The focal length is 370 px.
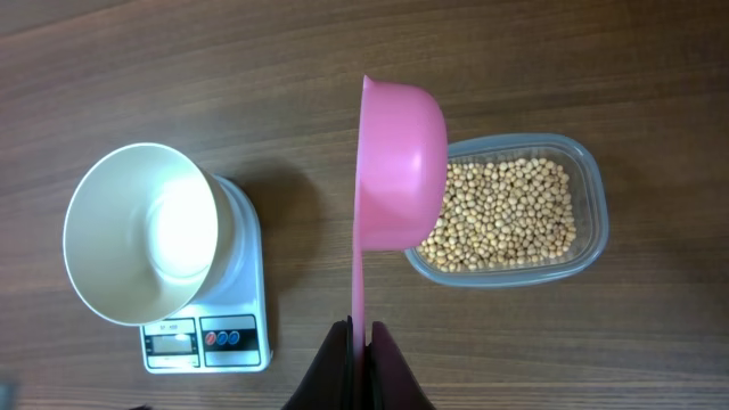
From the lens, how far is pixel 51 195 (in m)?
0.492

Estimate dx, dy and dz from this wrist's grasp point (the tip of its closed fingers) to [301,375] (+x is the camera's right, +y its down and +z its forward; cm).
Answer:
(-6.3, 14.7, 29.7)

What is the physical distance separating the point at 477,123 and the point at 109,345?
0.502 meters

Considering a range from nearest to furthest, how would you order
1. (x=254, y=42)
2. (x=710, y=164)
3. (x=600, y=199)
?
(x=600, y=199)
(x=710, y=164)
(x=254, y=42)

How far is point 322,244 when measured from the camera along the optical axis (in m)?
0.403

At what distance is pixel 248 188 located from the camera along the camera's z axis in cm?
43.0

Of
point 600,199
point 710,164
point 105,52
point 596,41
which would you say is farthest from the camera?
point 105,52

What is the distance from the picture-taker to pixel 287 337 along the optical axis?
400mm

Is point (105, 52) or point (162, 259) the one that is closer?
point (162, 259)

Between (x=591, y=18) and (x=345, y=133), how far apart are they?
277mm

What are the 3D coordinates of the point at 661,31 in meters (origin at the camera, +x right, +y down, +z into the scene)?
(0.292, -0.168, 0.355)

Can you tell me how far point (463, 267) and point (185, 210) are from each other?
295 millimetres

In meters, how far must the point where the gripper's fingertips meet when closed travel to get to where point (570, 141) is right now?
0.271

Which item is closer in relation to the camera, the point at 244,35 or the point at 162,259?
the point at 162,259

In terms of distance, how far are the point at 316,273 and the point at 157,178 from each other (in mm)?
196

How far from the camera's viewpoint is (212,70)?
0.460 meters

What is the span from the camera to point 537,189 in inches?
12.93

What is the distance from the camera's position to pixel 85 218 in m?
0.366

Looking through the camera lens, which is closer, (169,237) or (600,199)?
(600,199)

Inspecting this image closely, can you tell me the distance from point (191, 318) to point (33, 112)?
1.286ft

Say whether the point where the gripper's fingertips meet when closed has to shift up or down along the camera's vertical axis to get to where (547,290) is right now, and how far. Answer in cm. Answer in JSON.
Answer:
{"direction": "down", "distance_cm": 4.8}

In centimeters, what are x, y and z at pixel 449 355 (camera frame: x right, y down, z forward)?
(8.7, 14.9, 36.3)

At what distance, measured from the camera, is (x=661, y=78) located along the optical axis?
0.351 metres

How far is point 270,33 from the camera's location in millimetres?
448

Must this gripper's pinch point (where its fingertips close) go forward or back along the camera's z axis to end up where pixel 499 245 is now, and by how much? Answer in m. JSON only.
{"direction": "forward", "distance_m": 0.223}

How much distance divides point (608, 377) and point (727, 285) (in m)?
0.129

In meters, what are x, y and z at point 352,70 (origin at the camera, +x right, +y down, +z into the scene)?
(-0.009, -0.153, 0.419)
